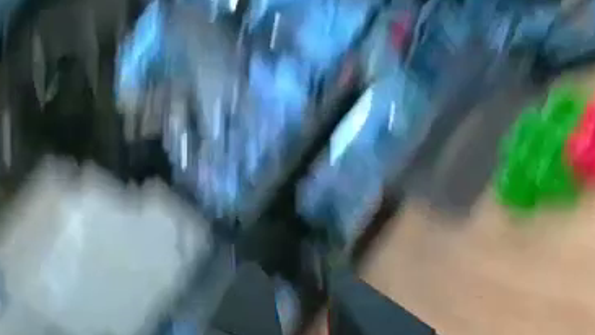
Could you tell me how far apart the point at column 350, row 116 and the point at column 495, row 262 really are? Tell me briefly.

Somewhere around 71.8 centimeters.

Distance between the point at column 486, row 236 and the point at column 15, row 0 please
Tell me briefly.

Just about 228.3 centimeters.

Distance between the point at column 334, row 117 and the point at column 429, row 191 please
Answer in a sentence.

I get 51.2 centimeters.

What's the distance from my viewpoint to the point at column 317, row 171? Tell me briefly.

114.8 centimeters or so.

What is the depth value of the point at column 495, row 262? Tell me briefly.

46.9 centimeters from the camera.

